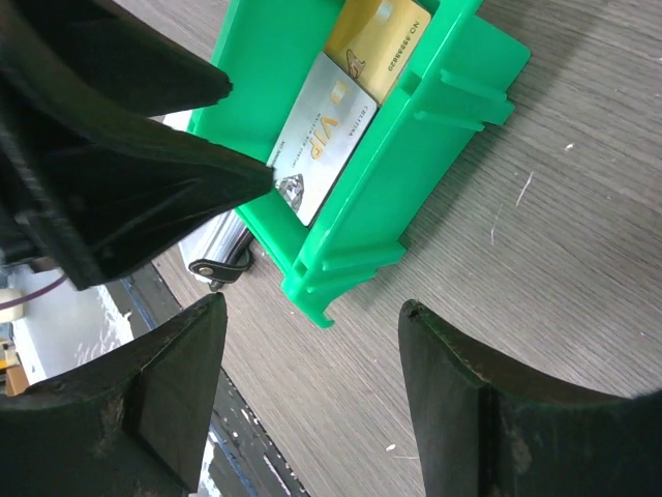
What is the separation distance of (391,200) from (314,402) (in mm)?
176

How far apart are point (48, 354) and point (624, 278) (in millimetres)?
887

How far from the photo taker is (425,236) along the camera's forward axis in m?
0.243

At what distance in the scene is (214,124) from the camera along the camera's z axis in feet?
0.833

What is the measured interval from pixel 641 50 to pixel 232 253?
274 millimetres

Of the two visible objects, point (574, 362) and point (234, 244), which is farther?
point (234, 244)

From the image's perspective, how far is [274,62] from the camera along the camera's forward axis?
0.245m

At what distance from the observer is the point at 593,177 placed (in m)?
0.187

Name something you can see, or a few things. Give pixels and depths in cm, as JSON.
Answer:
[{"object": "bare table", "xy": [341, 357], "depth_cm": 29.5}, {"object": "silver card", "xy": [321, 140], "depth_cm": 25.4}]

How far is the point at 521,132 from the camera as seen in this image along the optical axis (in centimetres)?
20.4

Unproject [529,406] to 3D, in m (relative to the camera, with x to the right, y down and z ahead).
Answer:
(0.027, 0.021, 0.061)

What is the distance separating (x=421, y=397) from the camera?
118 millimetres

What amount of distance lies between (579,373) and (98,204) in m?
0.205

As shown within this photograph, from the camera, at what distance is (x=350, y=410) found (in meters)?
0.293

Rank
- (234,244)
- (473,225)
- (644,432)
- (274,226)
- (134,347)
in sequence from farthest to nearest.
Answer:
1. (234,244)
2. (274,226)
3. (473,225)
4. (134,347)
5. (644,432)

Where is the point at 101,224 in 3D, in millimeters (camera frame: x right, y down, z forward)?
(-76, -8, 146)

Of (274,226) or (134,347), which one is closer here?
(134,347)

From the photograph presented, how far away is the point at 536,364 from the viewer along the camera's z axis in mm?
209
